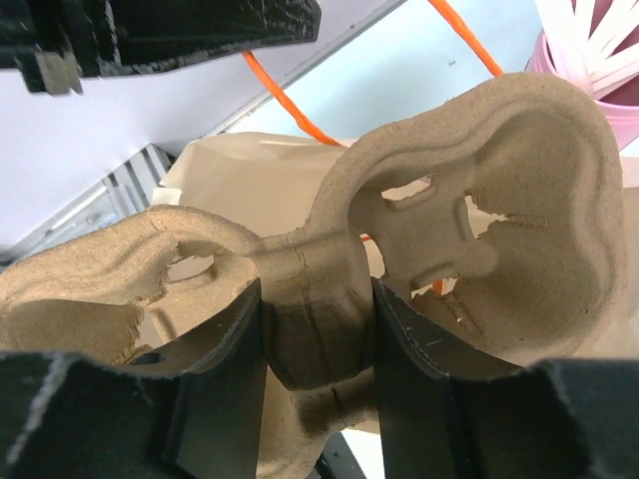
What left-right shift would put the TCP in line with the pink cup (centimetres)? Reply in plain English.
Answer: 19.3 cm to the right.
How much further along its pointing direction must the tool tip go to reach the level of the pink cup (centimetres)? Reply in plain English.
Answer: Around 13.7 cm to go.
